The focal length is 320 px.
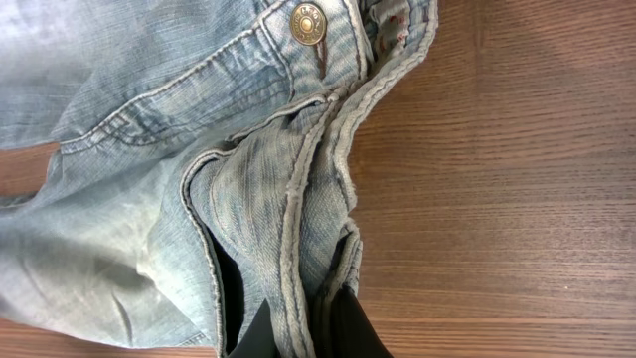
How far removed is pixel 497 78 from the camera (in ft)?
0.615

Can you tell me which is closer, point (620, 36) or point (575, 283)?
point (620, 36)

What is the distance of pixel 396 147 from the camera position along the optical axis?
0.212 m

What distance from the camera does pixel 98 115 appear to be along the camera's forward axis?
0.251m

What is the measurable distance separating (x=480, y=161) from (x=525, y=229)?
56 mm

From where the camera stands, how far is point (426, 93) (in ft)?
0.651

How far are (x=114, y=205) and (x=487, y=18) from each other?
0.298m

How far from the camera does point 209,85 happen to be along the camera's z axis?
215mm

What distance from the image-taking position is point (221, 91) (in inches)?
8.48

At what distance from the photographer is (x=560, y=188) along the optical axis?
0.199 metres

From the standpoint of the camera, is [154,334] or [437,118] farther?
[154,334]

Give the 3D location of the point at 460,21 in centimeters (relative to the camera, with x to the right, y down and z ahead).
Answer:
(8.3, -8.9, 18.3)

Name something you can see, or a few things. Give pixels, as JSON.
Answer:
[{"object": "waistband", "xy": [299, 219]}, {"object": "brass button", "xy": [308, 23]}]

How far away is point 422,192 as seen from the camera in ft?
0.715

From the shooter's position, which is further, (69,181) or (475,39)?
(69,181)

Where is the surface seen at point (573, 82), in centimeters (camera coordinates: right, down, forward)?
(14.6, -5.4, 18.0)

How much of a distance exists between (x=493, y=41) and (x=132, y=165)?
0.272m

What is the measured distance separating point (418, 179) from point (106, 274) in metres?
0.279
